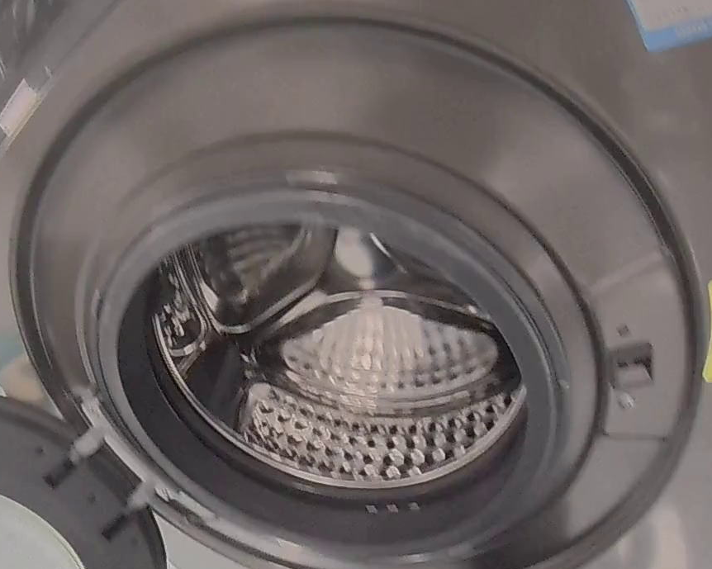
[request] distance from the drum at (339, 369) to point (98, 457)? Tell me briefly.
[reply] Somewhere around 35.2 centimetres.
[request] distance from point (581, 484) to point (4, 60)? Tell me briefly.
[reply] Somewhere around 40.1 centimetres.
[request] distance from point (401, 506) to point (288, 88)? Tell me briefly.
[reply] Somewhere around 34.3 centimetres.
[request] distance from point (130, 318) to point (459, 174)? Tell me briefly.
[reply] Somewhere around 22.8 centimetres.
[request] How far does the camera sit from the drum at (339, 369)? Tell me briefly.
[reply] I'd estimate 59.4 centimetres.
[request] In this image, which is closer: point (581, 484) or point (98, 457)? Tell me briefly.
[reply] Looks like point (581, 484).
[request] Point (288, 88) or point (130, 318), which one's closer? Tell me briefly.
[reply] Point (288, 88), by the look of it.
